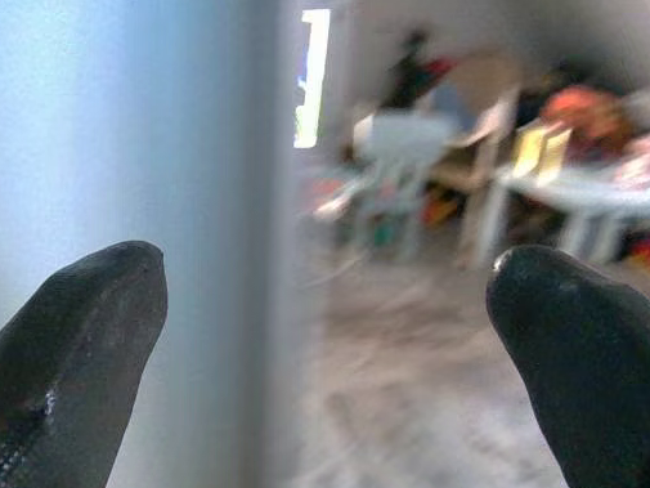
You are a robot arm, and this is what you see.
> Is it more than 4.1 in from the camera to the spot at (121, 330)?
no
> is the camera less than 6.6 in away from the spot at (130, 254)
yes
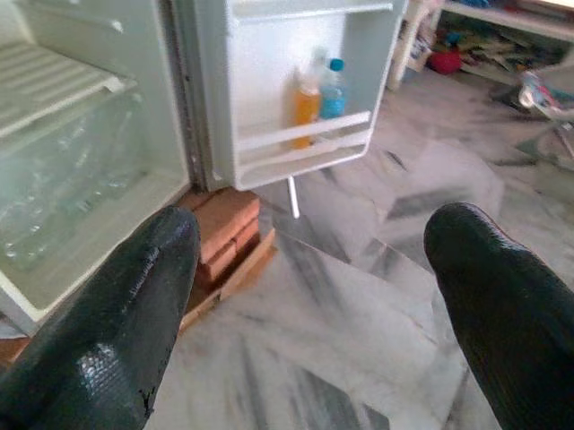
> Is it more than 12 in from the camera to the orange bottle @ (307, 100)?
yes
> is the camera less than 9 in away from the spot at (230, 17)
no
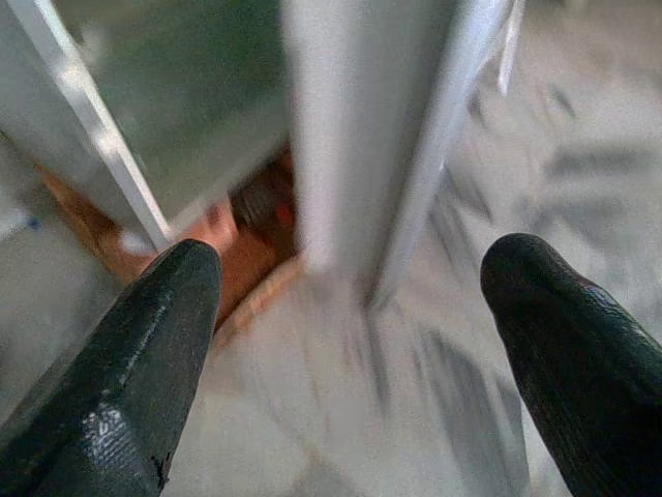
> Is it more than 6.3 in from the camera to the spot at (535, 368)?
no
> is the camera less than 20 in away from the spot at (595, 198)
no
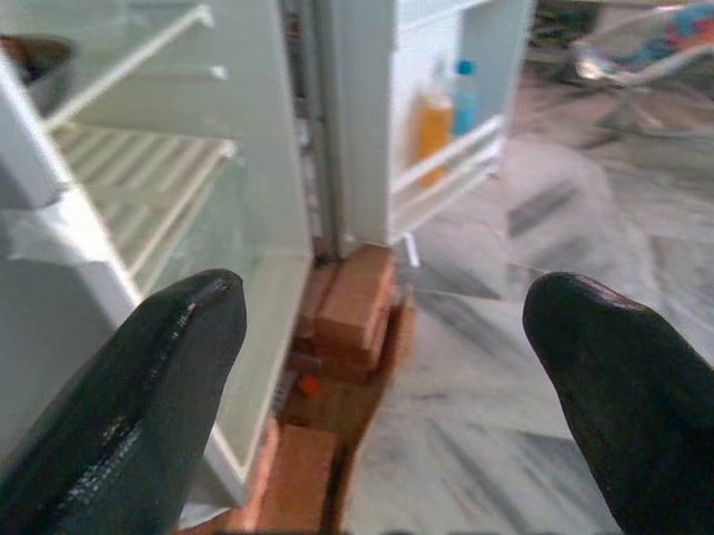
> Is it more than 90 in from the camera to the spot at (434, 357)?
no
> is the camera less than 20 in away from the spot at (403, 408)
no
